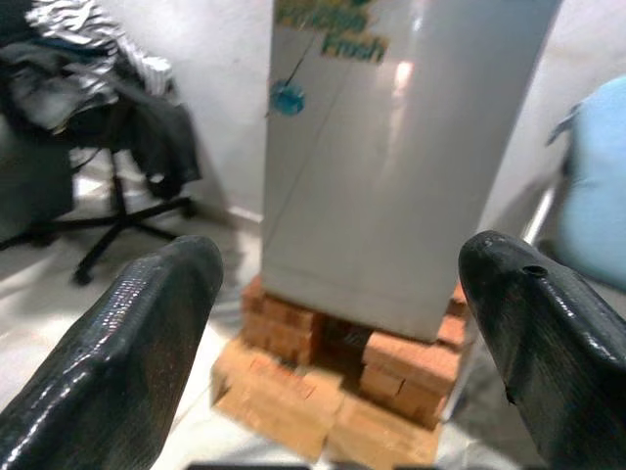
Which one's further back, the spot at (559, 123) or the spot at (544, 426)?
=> spot at (559, 123)
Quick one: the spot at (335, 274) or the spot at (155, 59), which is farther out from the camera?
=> spot at (155, 59)
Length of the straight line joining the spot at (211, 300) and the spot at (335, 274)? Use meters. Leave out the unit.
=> 0.804
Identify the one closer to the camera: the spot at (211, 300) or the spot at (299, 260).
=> spot at (211, 300)
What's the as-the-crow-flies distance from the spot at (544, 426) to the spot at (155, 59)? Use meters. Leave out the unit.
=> 1.468
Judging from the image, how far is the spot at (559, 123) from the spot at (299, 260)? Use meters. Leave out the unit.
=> 0.693
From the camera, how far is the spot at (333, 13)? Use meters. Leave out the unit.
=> 0.647
